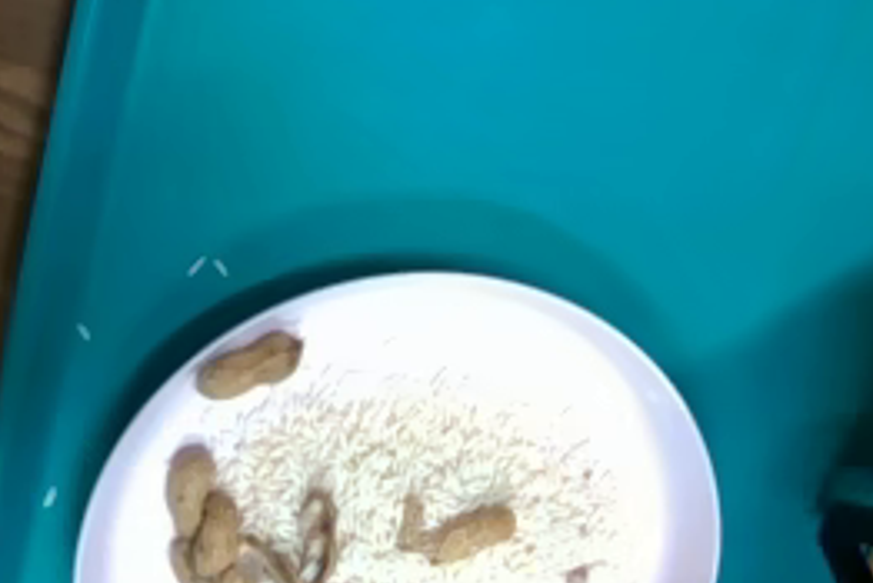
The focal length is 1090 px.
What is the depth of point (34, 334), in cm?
28.4
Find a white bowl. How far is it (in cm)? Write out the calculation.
Location: (511, 338)
Edges: (78, 563), (714, 563)
Size in pixels = 714 - 78 = 636 px
Real size: about 19.0 cm
Depth = focal length * real size / size in pixels = 1090 * 19.0 / 636 = 32.6 cm
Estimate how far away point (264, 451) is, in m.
0.30
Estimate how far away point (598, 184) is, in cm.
29.8
